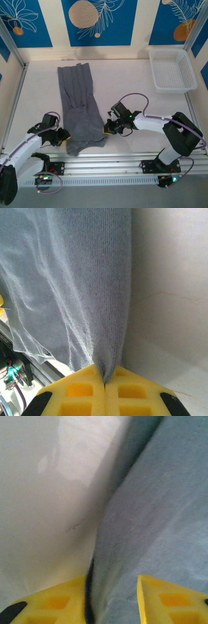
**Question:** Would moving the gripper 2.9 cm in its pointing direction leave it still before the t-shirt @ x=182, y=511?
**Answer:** no

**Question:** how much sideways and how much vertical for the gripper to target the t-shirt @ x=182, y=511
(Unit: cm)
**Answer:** right by 3.6, up by 3.6

